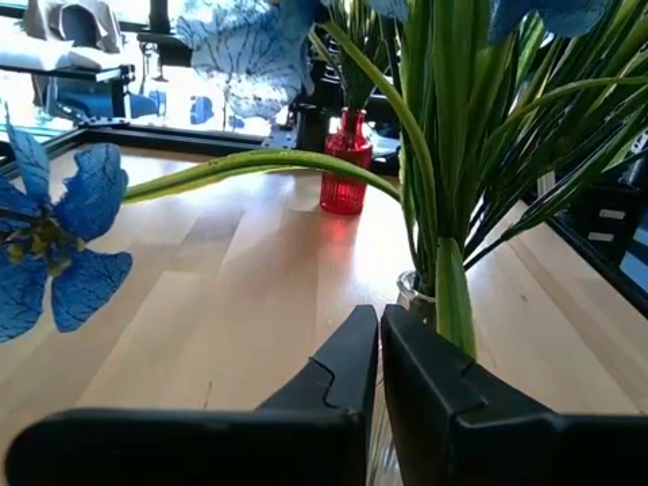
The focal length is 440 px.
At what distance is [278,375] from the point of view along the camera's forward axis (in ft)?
1.00

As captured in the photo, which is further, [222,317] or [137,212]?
[137,212]

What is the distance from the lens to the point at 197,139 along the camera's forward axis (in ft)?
2.44

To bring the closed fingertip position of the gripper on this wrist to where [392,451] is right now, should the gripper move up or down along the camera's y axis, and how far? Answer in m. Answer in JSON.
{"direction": "down", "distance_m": 0.105}

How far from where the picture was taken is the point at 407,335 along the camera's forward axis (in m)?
0.08

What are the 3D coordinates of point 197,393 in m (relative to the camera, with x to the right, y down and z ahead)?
(-0.082, 0.098, 0.284)

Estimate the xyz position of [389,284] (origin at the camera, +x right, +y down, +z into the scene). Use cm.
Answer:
(6.5, 4.1, 43.0)

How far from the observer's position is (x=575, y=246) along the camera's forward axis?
0.58 metres

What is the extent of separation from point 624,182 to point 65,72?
1.97 metres

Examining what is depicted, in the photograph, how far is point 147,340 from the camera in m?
0.32

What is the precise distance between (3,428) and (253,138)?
0.61 meters

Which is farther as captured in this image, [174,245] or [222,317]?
[174,245]

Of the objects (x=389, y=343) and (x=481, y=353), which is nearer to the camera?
(x=389, y=343)

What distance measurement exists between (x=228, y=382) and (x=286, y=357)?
0.05 metres

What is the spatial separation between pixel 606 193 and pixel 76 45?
125.21 inches

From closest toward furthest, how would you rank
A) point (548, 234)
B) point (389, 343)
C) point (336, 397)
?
1. point (336, 397)
2. point (389, 343)
3. point (548, 234)

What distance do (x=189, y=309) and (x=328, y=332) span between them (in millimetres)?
115

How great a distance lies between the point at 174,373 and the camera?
298mm

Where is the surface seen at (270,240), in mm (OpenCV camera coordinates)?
(-58, -2, 483)

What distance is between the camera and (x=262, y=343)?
33.3 centimetres

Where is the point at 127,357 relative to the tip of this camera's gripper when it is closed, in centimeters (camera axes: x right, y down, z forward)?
(-15.0, 5.9, 19.7)

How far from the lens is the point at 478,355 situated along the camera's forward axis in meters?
0.35

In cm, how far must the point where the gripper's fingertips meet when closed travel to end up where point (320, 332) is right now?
25.0

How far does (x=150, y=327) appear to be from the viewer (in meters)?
0.34

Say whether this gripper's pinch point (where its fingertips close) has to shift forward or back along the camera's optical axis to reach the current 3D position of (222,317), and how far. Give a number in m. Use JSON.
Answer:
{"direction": "forward", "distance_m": 0.247}

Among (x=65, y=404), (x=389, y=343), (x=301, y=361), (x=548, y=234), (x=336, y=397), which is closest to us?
(x=336, y=397)

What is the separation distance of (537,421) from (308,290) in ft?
1.21
